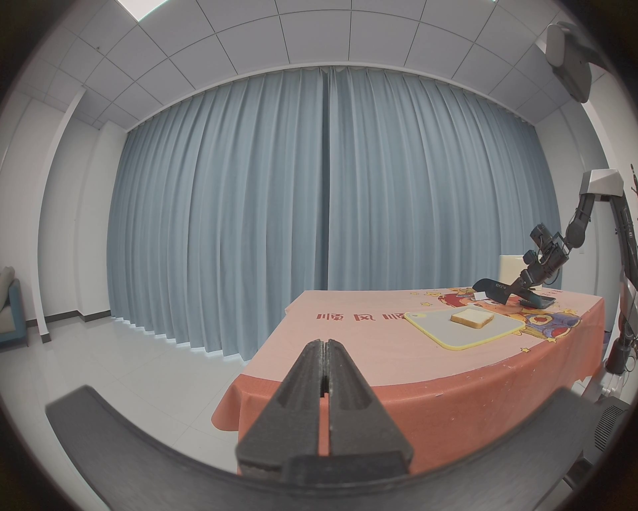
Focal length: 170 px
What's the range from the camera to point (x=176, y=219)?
1.32 meters

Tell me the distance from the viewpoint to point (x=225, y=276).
1.29 meters

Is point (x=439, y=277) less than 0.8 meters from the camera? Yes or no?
no

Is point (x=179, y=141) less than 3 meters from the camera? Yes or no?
yes

